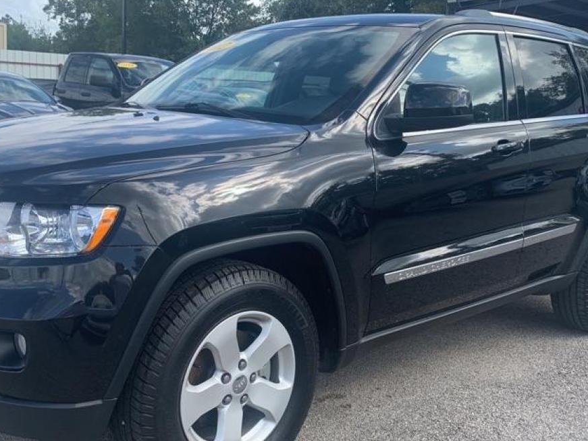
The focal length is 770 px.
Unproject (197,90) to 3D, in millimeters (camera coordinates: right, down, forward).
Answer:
(-471, -630, 3758)

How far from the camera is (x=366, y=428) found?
335 centimetres

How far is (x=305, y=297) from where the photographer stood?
9.96ft

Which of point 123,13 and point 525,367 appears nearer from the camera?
point 525,367

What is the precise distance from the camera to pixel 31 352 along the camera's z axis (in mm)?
2286

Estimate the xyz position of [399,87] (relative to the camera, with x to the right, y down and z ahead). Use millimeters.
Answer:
(447, -562, 3303)

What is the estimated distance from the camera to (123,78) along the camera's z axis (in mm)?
12354

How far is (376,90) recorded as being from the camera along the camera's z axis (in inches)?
127

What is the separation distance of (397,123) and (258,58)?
0.93 meters

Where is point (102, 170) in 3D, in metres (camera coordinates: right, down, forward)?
(-0.61, -0.16, 2.45)

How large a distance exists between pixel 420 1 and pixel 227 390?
2987cm

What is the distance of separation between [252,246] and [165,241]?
35 centimetres

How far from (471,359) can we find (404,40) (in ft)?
5.98

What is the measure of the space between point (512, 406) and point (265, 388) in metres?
1.45

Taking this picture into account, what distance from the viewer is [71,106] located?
12984mm

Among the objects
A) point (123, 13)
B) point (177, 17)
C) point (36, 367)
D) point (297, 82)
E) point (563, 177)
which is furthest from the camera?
point (177, 17)

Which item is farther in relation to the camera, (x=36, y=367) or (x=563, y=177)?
(x=563, y=177)

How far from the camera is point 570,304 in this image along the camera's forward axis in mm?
4609

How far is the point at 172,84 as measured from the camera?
4000 millimetres

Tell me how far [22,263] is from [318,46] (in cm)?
187

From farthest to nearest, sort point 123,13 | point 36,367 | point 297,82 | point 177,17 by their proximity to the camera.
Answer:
1. point 177,17
2. point 123,13
3. point 297,82
4. point 36,367

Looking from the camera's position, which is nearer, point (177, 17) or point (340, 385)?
point (340, 385)

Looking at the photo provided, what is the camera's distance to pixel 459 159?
346 cm
